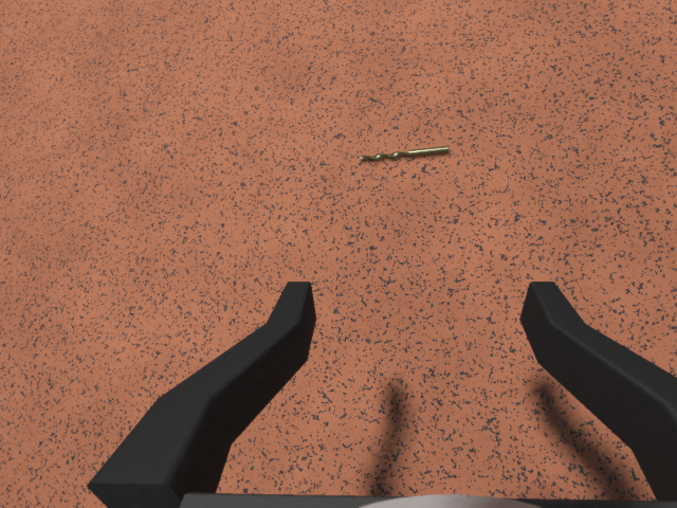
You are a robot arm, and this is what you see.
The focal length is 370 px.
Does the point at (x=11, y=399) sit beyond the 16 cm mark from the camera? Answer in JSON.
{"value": true}

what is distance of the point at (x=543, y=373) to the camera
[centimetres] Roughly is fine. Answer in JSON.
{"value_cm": 19}

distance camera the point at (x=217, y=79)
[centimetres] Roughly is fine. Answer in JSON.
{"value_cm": 30}

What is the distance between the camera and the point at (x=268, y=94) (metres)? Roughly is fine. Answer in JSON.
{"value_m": 0.29}

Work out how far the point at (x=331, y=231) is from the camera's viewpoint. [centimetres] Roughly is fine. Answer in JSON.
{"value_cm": 24}

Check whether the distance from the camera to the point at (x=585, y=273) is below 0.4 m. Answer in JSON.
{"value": true}

